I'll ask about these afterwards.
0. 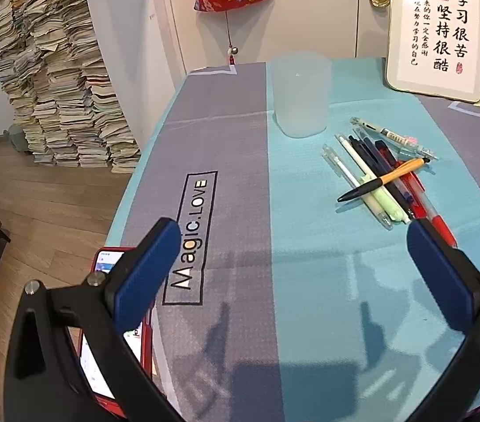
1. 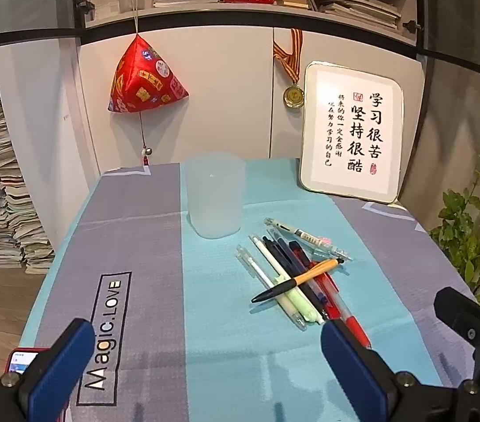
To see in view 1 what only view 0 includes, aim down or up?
down
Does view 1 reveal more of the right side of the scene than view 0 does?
yes
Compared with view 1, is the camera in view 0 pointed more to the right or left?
left
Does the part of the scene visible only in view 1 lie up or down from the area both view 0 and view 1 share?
up
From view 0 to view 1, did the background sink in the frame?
yes
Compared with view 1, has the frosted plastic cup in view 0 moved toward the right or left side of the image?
right
